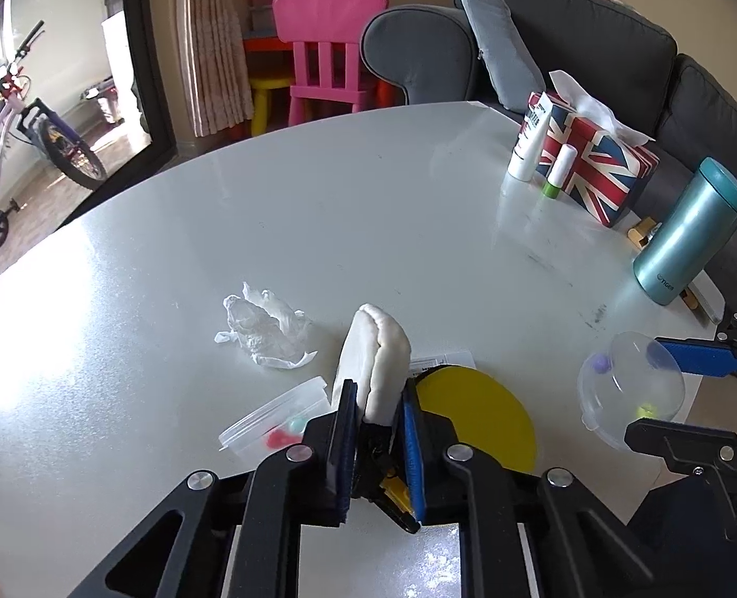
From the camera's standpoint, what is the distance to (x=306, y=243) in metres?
0.251

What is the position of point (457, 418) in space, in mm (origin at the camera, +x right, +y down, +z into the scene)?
(38, 50, 127)

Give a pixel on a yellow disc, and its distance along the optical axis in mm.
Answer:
(480, 419), 130 mm

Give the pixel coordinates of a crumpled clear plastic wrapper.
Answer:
(264, 327)

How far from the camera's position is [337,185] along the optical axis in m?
0.298

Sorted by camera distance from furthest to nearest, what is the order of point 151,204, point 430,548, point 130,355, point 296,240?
1. point 151,204
2. point 296,240
3. point 130,355
4. point 430,548

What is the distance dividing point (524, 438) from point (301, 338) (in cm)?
13.5

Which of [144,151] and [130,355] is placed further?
[144,151]

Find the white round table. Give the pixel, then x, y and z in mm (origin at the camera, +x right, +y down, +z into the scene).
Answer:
[375,192], at (6, -100, 295)

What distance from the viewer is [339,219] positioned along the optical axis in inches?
10.60

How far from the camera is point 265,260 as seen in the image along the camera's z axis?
0.785 ft

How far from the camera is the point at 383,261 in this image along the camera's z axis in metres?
0.244

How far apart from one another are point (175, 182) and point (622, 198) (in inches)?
19.73

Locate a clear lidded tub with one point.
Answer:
[275,424]

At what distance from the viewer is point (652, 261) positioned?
0.229m

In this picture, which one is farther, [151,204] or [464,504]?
[151,204]

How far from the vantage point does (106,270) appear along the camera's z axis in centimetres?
22.9

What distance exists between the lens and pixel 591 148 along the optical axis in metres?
0.269

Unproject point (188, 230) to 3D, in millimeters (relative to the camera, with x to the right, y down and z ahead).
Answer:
(-163, -63, 258)

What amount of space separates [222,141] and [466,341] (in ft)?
4.609

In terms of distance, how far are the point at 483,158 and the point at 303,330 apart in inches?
12.21
